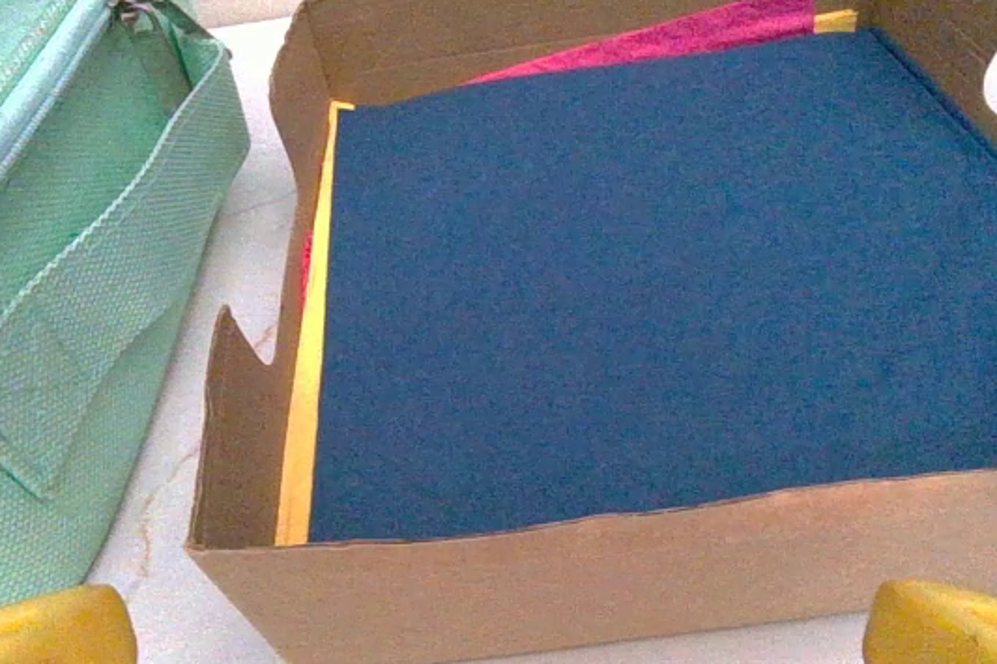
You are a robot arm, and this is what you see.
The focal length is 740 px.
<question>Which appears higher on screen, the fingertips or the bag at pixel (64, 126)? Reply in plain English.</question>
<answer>In the picture, the bag at pixel (64, 126) appears higher than the fingertips.</answer>
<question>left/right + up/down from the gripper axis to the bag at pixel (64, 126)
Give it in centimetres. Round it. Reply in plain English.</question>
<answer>The sideways and vertical offset from the gripper's axis to the bag at pixel (64, 126) is 10 cm left and 4 cm up.</answer>
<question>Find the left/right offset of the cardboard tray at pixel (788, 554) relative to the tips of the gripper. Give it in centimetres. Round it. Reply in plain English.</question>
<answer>The sideways correction needed to align the end effector with the cardboard tray at pixel (788, 554) is 5 cm right.</answer>
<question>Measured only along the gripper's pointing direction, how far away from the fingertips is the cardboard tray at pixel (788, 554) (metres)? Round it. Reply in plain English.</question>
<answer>Moving straight along its axis, the tool tip reaches the level of the cardboard tray at pixel (788, 554) after 0.03 m.</answer>
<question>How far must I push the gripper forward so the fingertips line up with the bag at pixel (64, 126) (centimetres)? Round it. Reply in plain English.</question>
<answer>Counting only the direction the gripper points, the bag at pixel (64, 126) is ahead of the jaw tips by 11 cm.</answer>
